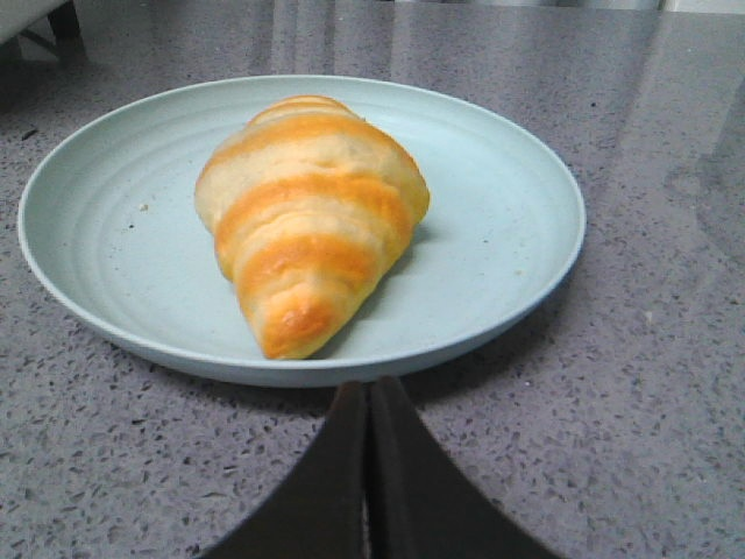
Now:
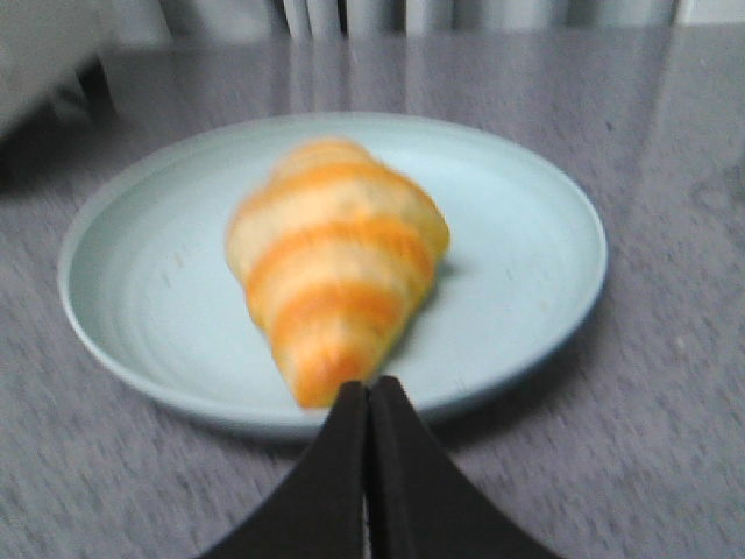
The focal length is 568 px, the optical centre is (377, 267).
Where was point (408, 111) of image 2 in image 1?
[392, 77]
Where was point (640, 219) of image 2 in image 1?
[617, 196]
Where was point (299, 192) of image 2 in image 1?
[276, 140]
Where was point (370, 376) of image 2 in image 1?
[340, 332]
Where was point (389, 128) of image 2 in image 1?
[372, 89]
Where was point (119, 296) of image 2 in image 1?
[81, 238]
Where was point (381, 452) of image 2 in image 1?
on the gripper
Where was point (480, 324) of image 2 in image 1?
[452, 287]
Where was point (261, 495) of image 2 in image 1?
[219, 440]
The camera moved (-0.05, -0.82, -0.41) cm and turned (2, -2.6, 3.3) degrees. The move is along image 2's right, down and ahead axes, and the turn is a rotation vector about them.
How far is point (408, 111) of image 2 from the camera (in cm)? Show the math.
In image 1: (392, 77)
Lens distortion: small
With the camera's turn undone = (392, 77) rotated by (-2, 2.6, -3.3) degrees = (407, 97)
Shift in y = 97 - 111 = -14 px
Pixels from centre = 97 - 267 = -170 px
Depth = (focal length * move down - pixels from centre * move ahead) / shift = (568 * (-0.82) - (-170) * (-0.41)) / (-14) = (-465.76 - 69.7) / (-14) = -535.46 / (-14) = 38.2 cm
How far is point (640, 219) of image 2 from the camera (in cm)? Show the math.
In image 1: (617, 196)
Lens distortion: small
With the camera's turn undone = (617, 196) rotated by (-2, 2.6, -3.3) degrees = (643, 200)
Shift in y = 200 - 219 = -19 px
Pixels from centre = 200 - 267 = -67 px
Depth = (focal length * move down - pixels from centre * move ahead) / shift = (568 * (-0.82) - (-67) * (-0.41)) / (-19) = (-465.76 - 27.47) / (-19) = -493.23 / (-19) = 26.0 cm
